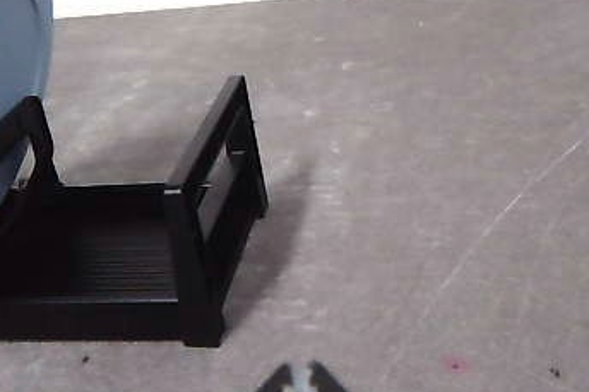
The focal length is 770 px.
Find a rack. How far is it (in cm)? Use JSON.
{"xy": [72, 261], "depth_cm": 40.0}
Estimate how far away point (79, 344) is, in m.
0.35
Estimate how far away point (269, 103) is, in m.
0.55
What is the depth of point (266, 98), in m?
0.56
